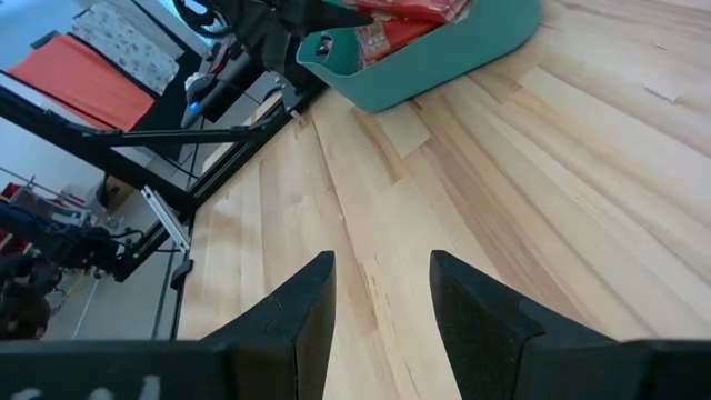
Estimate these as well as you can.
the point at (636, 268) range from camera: 21.2 centimeters
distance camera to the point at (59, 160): 370.8 centimeters
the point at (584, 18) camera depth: 33.7 centimeters
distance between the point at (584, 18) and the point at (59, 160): 470.2 centimeters
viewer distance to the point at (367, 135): 47.7 centimeters
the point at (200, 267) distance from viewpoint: 59.9 centimeters
